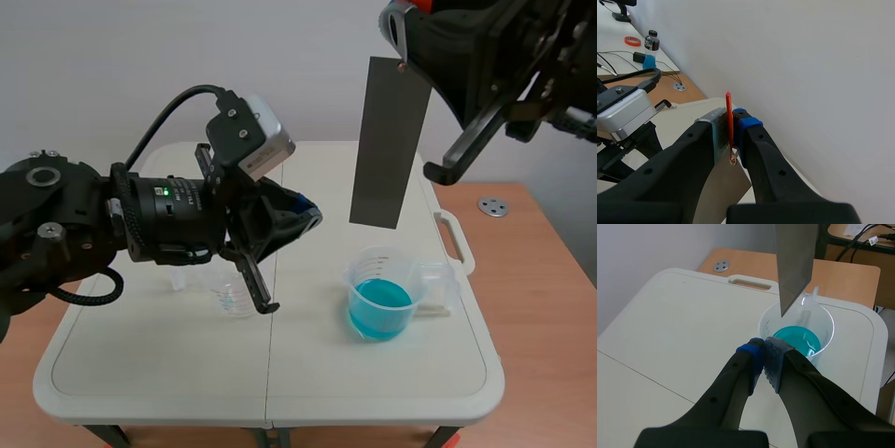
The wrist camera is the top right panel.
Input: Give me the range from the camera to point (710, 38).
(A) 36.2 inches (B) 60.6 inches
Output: A
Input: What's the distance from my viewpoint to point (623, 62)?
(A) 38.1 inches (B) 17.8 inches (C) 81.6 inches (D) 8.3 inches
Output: A
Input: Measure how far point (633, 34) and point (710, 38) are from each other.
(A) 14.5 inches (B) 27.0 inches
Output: B
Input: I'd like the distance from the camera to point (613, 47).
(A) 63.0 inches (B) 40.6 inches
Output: B
